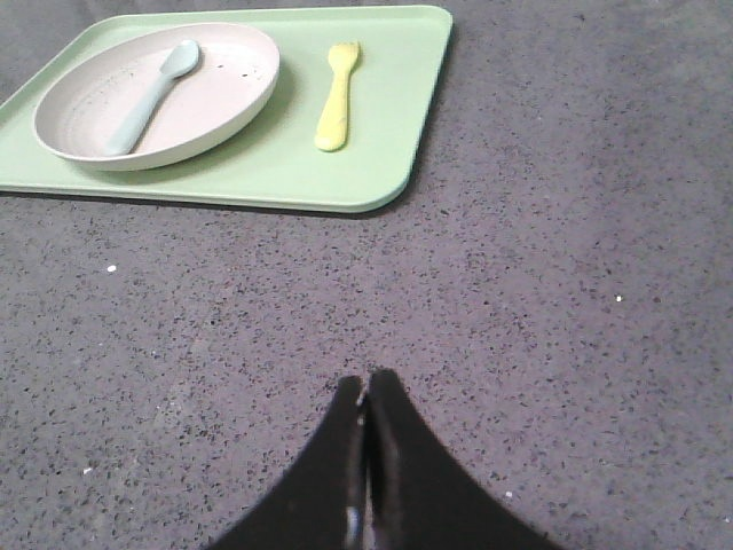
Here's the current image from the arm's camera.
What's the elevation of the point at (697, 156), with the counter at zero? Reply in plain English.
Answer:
Measured up from the counter, the point at (697, 156) is at 0.0 centimetres.
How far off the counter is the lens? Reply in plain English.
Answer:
The camera is 24.1 centimetres above the counter.
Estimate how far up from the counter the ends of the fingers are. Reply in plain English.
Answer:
The fingertips are 13.4 centimetres off the counter.
